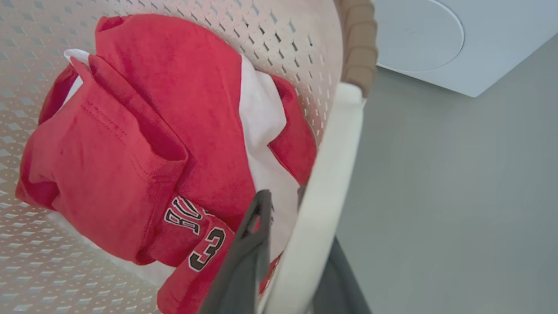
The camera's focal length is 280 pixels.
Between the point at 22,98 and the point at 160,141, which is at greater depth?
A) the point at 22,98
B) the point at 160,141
A
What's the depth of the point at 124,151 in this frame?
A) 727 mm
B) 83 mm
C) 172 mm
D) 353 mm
C
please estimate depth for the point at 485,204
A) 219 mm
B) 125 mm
A
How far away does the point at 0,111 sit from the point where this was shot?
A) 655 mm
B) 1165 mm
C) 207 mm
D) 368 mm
C
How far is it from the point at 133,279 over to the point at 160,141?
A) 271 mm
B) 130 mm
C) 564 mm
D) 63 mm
B
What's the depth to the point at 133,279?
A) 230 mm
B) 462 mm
A
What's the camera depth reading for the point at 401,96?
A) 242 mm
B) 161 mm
A
